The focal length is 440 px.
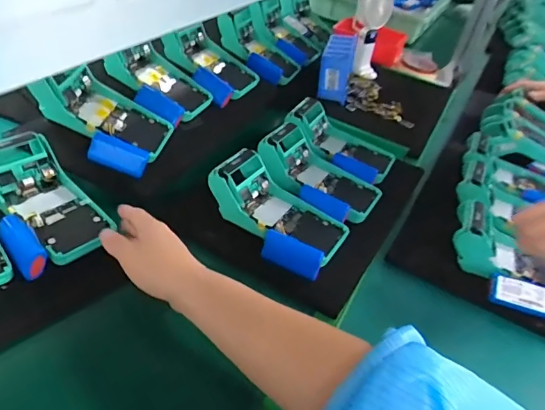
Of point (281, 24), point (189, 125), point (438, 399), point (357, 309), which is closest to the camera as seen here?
point (438, 399)

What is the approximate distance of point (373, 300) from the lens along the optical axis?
1.601 feet

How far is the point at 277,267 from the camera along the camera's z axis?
0.485 m

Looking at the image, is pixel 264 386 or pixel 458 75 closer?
pixel 264 386

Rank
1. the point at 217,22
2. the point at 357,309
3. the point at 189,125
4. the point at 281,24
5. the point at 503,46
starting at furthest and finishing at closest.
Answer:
the point at 503,46 > the point at 281,24 > the point at 217,22 > the point at 189,125 > the point at 357,309

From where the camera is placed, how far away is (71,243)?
463mm

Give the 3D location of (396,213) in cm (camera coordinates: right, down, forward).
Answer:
(17.5, 1.2, 61.8)

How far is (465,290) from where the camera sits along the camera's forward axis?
1.797ft

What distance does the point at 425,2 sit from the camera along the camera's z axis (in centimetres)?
136.0

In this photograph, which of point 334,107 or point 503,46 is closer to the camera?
point 334,107

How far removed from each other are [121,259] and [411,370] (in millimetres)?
266

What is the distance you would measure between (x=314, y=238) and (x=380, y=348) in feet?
0.762

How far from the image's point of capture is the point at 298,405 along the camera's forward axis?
32.6 centimetres

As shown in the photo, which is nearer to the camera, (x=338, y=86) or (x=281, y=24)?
(x=338, y=86)

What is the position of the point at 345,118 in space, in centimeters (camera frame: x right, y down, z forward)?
(14.4, -17.0, 85.4)

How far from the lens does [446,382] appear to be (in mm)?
263

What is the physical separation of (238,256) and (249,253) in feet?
0.041

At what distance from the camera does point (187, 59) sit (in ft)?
2.282

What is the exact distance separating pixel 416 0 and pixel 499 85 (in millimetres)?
485

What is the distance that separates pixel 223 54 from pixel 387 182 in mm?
349

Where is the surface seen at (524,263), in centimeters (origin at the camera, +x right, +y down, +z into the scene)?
(32.3, 7.5, 55.9)

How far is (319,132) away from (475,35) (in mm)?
510

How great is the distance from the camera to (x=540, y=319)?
498 mm
